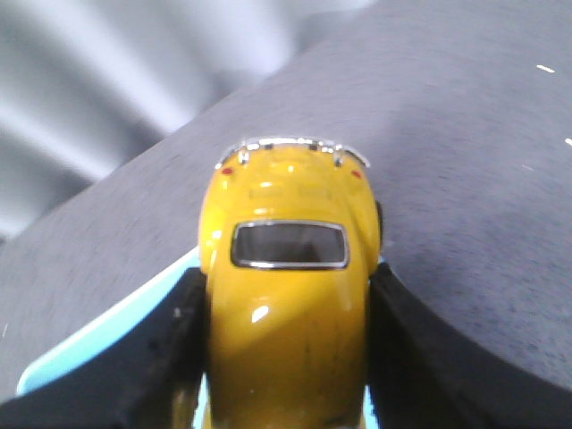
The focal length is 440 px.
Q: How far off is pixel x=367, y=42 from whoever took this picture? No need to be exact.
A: 446 mm
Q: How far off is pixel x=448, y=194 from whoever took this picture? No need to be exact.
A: 372 mm
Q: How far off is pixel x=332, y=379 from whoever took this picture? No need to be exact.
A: 63 mm
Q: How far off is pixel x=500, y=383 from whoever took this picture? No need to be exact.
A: 65 mm
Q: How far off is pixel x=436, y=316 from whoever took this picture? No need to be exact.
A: 87 mm
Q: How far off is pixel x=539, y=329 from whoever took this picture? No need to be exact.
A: 322 mm
